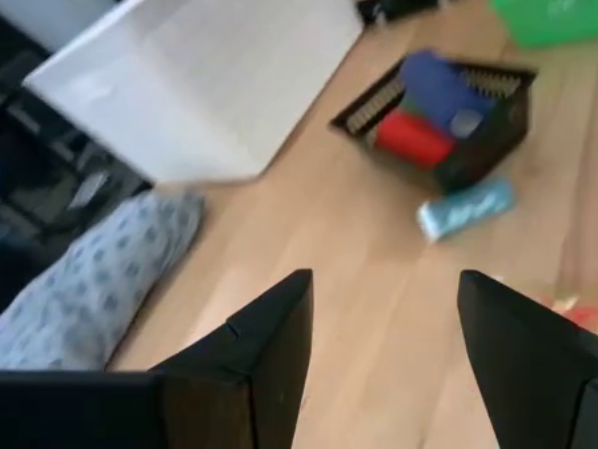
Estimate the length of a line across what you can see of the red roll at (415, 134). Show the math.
Real size ≈ 3.6 cm
Edge pixels: (405, 160), (423, 118)
Size in the image = √((423 − 405)² + (160 − 118)²) = 46 px
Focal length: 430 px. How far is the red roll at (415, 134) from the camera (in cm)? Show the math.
Depth = focal length × real size / size in the image = 430 × 3.6 / 46 = 33.7 cm
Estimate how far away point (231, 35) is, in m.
0.466
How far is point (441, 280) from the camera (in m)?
0.298
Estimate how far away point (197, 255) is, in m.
0.462
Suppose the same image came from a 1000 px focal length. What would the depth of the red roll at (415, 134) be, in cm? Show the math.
Depth = focal length × real size / size in the image = 1000 × 3.6 / 46 = 78.3 cm
